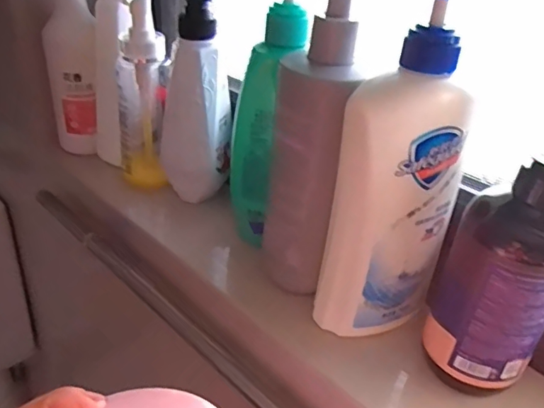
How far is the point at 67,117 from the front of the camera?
0.59m

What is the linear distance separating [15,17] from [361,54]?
71.5cm

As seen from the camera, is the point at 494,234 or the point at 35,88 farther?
the point at 35,88

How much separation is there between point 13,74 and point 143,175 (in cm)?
62.7

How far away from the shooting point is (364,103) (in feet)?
1.01

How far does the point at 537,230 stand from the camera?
30.3cm

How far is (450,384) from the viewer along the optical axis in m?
0.37

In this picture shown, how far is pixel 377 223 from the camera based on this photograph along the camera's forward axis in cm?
33.8

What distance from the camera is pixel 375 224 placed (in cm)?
33.8

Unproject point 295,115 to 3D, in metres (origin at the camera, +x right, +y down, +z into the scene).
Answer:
(0.017, -0.063, 0.364)

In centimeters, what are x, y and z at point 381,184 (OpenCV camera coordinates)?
(6.9, -1.2, 32.4)

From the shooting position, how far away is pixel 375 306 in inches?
14.99

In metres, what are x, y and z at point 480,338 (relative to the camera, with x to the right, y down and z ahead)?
(0.134, 0.087, 0.331)

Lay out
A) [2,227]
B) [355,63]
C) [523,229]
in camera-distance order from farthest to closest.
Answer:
[2,227] → [355,63] → [523,229]

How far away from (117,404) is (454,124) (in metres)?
0.26

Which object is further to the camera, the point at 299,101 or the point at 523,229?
the point at 299,101

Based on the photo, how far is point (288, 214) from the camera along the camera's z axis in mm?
409

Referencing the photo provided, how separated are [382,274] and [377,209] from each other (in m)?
0.06

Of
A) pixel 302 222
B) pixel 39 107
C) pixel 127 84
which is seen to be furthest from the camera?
pixel 39 107

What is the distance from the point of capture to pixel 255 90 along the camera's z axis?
1.377ft

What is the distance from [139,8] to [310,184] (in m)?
0.26

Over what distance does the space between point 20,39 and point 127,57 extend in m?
0.53

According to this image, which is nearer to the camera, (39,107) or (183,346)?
(183,346)
